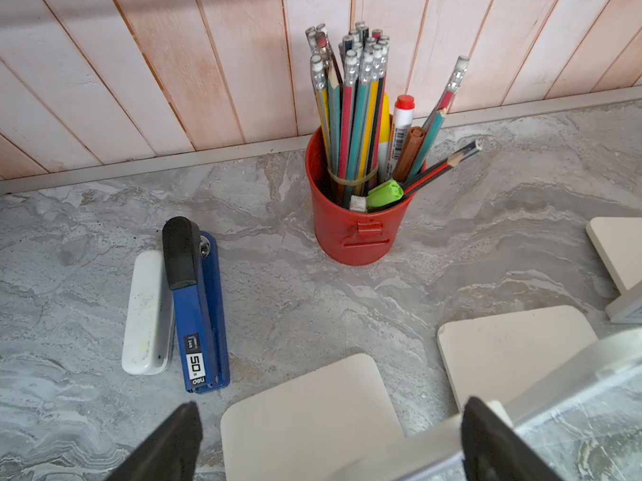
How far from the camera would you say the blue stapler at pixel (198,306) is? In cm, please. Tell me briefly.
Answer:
Roughly 27.7 centimetres.
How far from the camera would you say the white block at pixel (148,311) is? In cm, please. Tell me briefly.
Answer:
Roughly 28.2 centimetres.
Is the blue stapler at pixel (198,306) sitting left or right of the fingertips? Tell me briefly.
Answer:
Left, that's it.
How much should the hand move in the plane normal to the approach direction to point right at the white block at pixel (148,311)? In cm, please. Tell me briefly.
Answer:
Go 16.0 centimetres to the left and 9.7 centimetres down.
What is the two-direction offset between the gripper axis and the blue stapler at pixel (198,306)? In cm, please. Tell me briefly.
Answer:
You'd move 11.4 centimetres to the left and 9.1 centimetres down.
